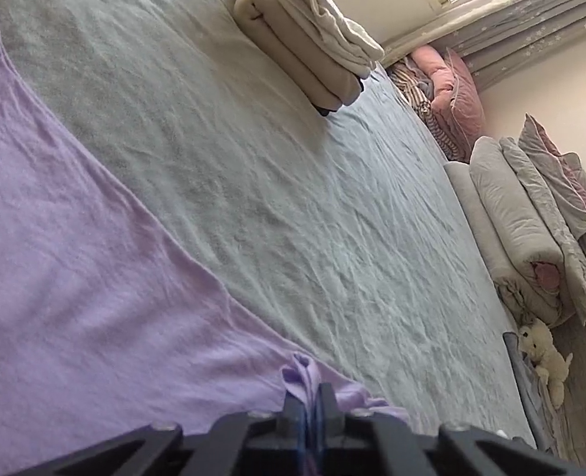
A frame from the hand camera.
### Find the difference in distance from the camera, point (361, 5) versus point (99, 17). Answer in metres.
2.16

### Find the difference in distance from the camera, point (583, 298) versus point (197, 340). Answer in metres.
1.06

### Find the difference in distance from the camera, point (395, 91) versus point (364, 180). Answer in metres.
1.05

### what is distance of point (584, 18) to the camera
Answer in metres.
2.25

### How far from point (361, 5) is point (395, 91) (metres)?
1.19

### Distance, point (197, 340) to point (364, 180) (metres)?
0.40

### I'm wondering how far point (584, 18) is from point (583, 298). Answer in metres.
2.24

